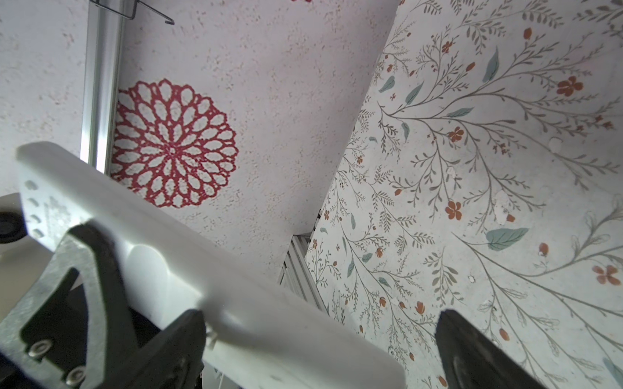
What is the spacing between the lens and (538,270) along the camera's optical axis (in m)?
0.180

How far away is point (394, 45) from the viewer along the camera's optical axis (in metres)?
0.359

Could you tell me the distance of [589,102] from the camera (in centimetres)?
16.4

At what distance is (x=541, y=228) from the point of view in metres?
0.181

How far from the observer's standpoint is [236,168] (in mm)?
476

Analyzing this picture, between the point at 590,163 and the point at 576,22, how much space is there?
106 millimetres

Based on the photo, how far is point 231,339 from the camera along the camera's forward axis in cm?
9.6

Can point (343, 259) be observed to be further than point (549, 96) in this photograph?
Yes

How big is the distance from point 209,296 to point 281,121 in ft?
1.328

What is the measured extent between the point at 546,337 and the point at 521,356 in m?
0.024

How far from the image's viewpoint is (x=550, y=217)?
177 mm

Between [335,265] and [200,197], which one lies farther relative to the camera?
[200,197]

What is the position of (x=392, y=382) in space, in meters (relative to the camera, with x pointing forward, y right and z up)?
(0.090, 0.030, -0.064)

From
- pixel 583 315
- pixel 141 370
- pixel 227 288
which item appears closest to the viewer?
pixel 141 370

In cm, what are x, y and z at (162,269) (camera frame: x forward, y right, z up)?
(9.9, -5.7, -2.7)

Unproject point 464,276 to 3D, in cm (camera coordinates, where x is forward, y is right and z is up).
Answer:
(22.7, 14.4, -7.2)

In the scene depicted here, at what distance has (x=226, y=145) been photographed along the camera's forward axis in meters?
0.451

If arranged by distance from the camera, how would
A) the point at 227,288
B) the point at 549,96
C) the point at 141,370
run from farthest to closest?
the point at 549,96 > the point at 227,288 > the point at 141,370

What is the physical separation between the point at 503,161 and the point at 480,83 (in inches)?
3.26

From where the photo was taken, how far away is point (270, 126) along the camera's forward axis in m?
0.462

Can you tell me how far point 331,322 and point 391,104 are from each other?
1.056 ft

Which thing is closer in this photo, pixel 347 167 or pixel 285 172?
pixel 347 167
